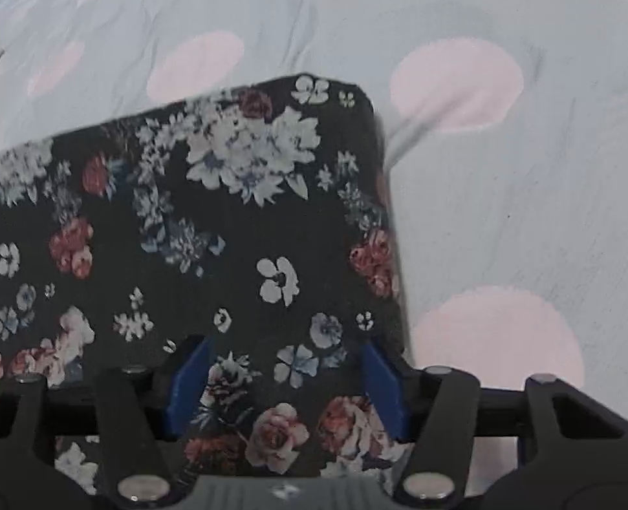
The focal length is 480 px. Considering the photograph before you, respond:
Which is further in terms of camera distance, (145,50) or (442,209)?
(145,50)

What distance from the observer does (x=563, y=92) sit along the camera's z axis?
203mm

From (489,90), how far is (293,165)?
0.109m

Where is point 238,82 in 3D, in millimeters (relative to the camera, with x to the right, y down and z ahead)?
(-45, -104, 274)

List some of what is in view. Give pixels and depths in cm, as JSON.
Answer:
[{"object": "folded floral garment", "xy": [180, 242], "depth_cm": 19.1}]

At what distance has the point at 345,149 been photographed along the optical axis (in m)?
0.188

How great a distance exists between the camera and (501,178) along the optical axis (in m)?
0.194

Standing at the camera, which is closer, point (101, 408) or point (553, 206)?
point (101, 408)

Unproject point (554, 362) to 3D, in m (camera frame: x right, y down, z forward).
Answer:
(0.087, 0.039, 0.155)

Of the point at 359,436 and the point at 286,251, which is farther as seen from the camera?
the point at 286,251

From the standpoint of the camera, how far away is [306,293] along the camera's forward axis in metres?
0.171

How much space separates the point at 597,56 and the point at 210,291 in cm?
22.5

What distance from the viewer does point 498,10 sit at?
0.241 metres

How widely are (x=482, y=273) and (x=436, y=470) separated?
5.02 inches

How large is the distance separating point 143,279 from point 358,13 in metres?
0.206

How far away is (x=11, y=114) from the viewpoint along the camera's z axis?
36.1cm

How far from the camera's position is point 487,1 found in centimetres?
24.7

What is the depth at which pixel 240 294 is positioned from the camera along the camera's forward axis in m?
0.177
